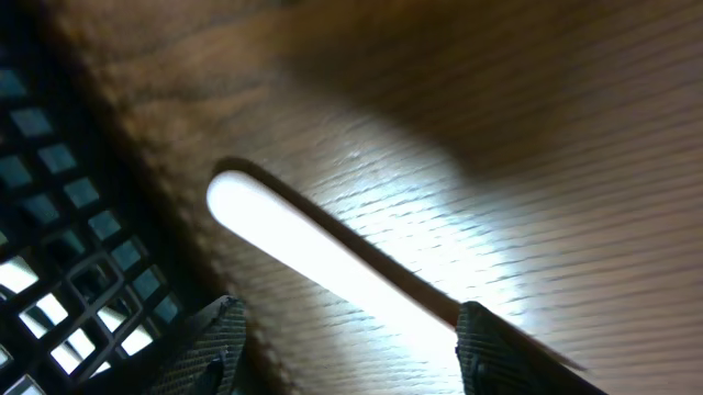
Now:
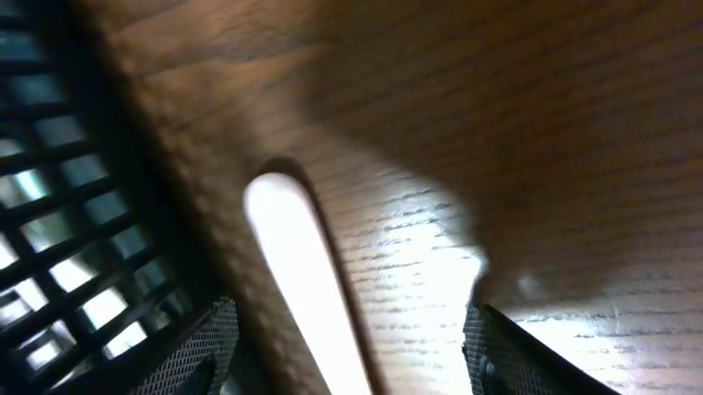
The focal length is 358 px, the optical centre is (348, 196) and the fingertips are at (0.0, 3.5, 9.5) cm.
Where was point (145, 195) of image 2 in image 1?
[134, 211]
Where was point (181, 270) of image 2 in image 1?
[168, 276]
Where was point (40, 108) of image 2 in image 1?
[38, 140]
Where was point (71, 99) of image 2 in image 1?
[60, 129]
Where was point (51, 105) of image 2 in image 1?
[45, 137]
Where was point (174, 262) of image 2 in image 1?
[161, 270]
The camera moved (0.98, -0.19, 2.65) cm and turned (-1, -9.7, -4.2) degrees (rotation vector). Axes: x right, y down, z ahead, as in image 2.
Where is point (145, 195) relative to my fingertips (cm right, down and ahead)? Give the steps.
Match in image 1: (134, 211)
Lens distortion: small
Corrected for the turn = (134, 211) rotated by (1, 9.7, 4.2) degrees = (209, 191)
Parallax in x = 209 - 145 = 64 px
Pixels from centre = 209 - 348 = -139 px
Depth = (focal length · move right - pixels from centre · move ahead) / parallax = (358 · 0.98 - (-139) · 2.65) / 64 = (350.84 - (-368.35)) / 64 = 719.19 / 64 = 11.2 cm
Right of the camera = (x - centre x) · depth / focal length = (145 - 348) · 11.2 / 358 = -6.4 cm
Down from the camera = (y - centre y) · depth / focal length = (195 - 196) · 11.2 / 358 = 0.0 cm
From the fingertips = (right, down, depth) - fingertips = (-6.4, 0.0, 11.2) - (0.0, 3.5, 9.5) = (-6.4, -3.5, 1.7) cm
Between the fingers? no
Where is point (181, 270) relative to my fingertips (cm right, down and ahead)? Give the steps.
Match in image 1: (168, 276)
Lens distortion: small
Corrected for the turn = (168, 276) rotated by (1, 9.7, 4.2) degrees = (234, 254)
Parallax in x = 234 - 181 = 53 px
Pixels from centre = 234 - 348 = -114 px
Depth = (focal length · move right - pixels from centre · move ahead) / parallax = (358 · 0.98 - (-114) · 2.65) / 53 = (350.84 - (-302.1)) / 53 = 652.94 / 53 = 12.3 cm
Right of the camera = (x - centre x) · depth / focal length = (181 - 348) · 12.3 / 358 = -5.7 cm
Down from the camera = (y - centre y) · depth / focal length = (270 - 196) · 12.3 / 358 = 2.5 cm
From the fingertips = (right, down, depth) - fingertips = (-5.7, 2.5, 12.3) - (0.0, 3.5, 9.5) = (-5.7, -1.0, 2.8) cm
Between the fingers? no
